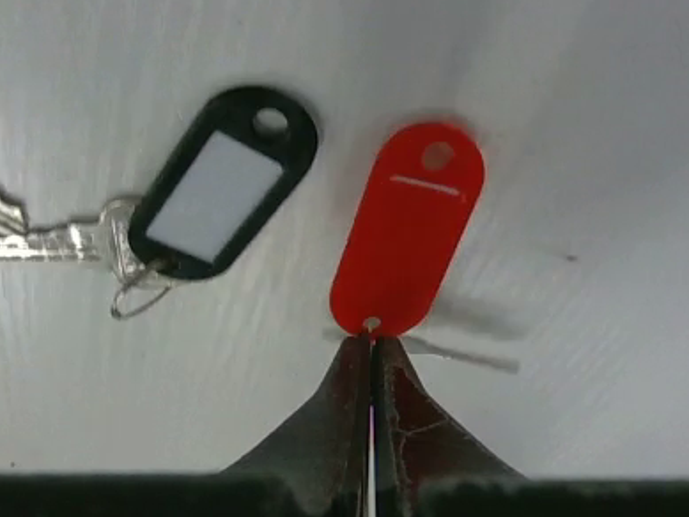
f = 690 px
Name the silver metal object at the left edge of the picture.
a key
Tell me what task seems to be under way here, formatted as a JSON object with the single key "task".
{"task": "picking up a red tag with the gripper"}
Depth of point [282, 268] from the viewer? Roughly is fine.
around 15 centimeters
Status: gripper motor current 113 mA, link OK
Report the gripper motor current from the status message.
The gripper motor current is 113 mA.
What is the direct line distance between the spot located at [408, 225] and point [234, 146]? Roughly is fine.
around 4 centimeters
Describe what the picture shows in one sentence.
A gripper's dark jaws reach the end of a red plastic tag on a pale surface, with a silver key on a black tag with a white label lying to the left.
